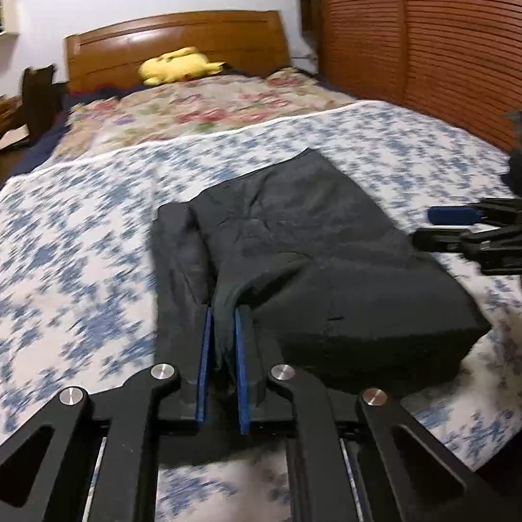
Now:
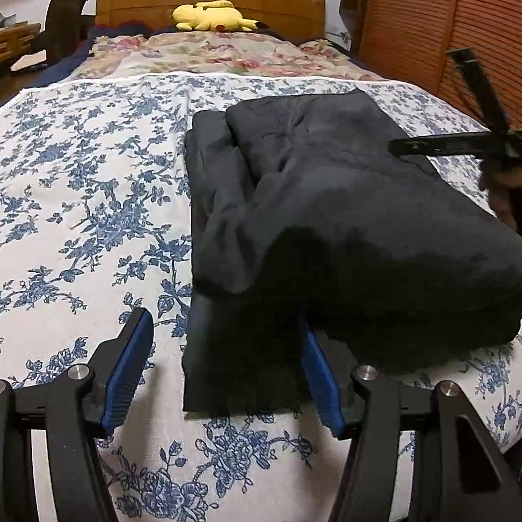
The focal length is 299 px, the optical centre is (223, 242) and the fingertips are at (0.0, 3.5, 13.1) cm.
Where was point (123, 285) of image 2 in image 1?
[108, 379]
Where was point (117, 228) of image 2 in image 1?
[101, 329]
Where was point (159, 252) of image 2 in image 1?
[133, 349]
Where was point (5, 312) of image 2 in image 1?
[29, 406]
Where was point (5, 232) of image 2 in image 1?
[17, 340]
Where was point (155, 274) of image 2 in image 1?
[130, 368]
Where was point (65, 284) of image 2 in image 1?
[68, 381]
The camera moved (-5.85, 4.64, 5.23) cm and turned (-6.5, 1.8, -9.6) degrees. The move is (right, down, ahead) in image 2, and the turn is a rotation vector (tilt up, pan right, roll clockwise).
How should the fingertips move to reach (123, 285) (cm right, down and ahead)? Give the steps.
Same point in image 1: (108, 379)
Lens distortion: too large to triangulate
Depth: about 17.9 cm
Right of the camera: about -6.3 cm
Down from the camera: about 2.7 cm
Offset = (right, down, depth) - fingertips = (-6.3, 2.7, 17.9) - (0.0, 3.5, 13.1) = (-6.3, -0.8, 4.8) cm
Between the fingers? no
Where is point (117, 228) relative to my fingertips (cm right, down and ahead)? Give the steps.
Same point in image 1: (101, 329)
Lens distortion: too large to triangulate
Depth: about 22.7 cm
Right of the camera: about -8.4 cm
Down from the camera: about -1.1 cm
Offset = (right, down, depth) - fingertips = (-8.4, -1.1, 22.7) - (0.0, 3.5, 13.1) = (-8.4, -4.6, 9.6) cm
Between the fingers? no
